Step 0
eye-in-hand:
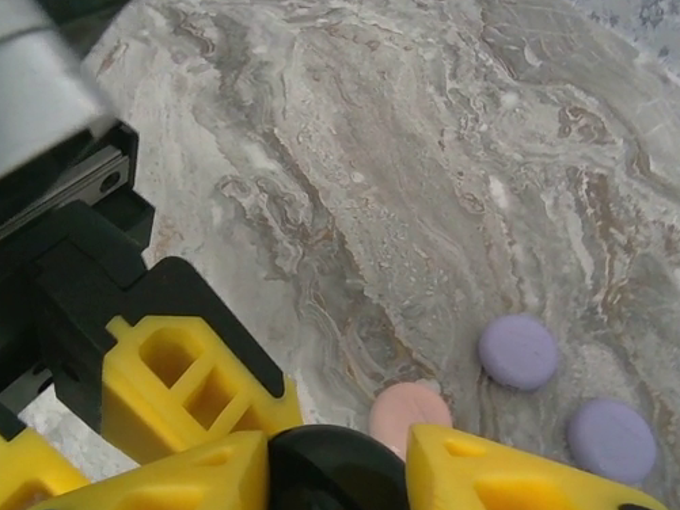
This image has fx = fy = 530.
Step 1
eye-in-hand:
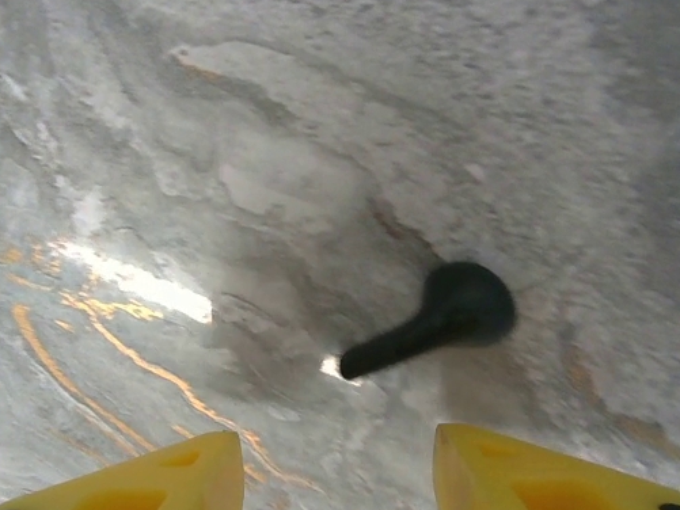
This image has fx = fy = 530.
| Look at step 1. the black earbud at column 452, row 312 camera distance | 0.09 metres. |
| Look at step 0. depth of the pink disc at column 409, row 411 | 0.32 metres. |
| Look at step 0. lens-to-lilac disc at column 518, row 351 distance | 0.34 metres. |
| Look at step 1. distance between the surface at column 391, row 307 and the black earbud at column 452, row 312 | 0.01 metres. |
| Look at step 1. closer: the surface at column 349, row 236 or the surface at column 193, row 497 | The surface at column 193, row 497. |
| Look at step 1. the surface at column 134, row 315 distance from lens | 0.10 metres. |
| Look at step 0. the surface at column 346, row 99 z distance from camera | 0.47 metres. |
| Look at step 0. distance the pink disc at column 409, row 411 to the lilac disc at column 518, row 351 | 0.08 metres. |
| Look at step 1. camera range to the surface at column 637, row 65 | 0.08 metres. |
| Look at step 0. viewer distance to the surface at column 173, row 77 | 0.48 metres. |
